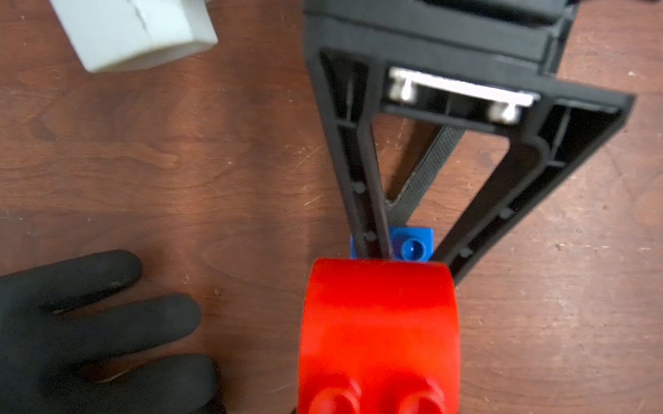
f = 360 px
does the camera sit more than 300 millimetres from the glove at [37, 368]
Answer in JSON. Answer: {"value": false}
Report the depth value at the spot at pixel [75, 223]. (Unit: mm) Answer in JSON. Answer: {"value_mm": 205}
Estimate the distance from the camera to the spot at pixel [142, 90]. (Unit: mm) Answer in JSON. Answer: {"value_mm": 198}
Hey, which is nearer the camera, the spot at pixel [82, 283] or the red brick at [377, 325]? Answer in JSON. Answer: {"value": "red brick at [377, 325]"}
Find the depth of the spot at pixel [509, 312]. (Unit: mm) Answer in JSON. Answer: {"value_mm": 167}
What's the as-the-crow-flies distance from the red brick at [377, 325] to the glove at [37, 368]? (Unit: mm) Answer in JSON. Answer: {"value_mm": 179}
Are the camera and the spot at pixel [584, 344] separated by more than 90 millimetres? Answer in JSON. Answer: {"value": true}
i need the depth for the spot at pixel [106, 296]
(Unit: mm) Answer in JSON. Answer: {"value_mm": 194}
